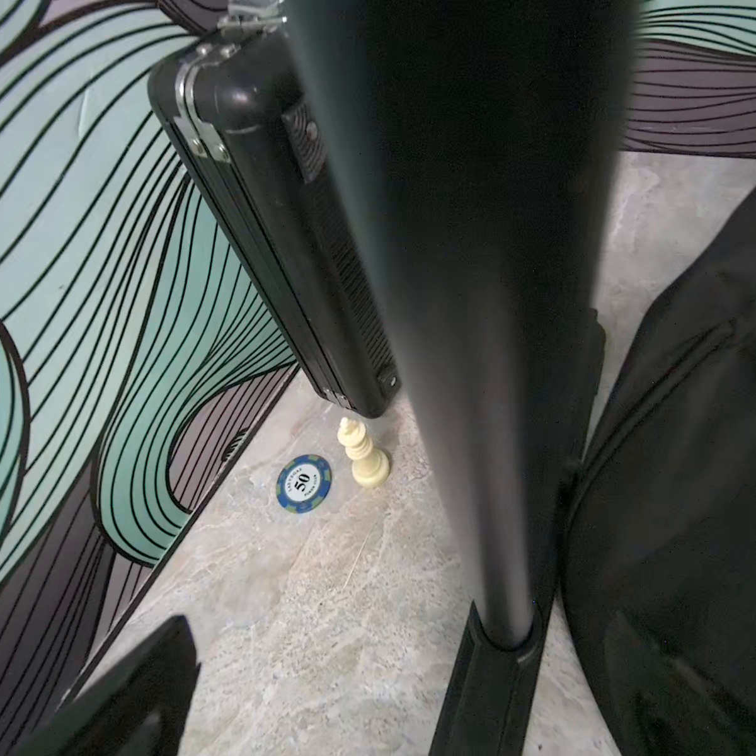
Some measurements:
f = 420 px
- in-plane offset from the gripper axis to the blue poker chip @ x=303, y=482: left: 6.8 cm, down: 10.7 cm
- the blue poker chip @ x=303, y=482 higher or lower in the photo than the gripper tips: higher
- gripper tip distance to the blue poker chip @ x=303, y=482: 21.9 cm
